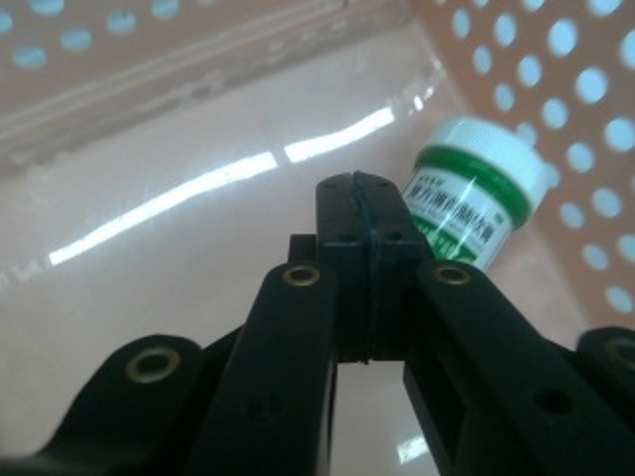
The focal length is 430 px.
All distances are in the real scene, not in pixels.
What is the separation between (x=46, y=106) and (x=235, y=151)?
0.07 metres

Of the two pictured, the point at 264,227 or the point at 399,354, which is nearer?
the point at 399,354

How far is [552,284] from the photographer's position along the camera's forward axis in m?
0.15

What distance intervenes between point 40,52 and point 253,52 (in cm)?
6.8

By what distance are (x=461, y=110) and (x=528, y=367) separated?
0.13 meters

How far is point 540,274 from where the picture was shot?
0.503 ft

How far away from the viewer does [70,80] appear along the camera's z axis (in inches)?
5.93

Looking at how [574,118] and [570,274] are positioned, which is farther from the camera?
[570,274]

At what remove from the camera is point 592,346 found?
0.06 m

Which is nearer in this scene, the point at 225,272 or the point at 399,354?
the point at 399,354

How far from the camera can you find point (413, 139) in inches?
6.29

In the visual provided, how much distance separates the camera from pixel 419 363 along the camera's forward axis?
0.276 feet

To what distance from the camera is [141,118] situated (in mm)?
156

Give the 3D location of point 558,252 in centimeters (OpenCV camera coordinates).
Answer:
(8.5, 0.5, 14.9)

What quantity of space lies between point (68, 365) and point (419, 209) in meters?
0.12

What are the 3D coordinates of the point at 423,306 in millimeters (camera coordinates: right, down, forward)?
(19, 13, 78)

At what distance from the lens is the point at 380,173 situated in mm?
157

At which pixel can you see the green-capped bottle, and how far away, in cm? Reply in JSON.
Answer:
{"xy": [471, 203], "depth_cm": 11.7}
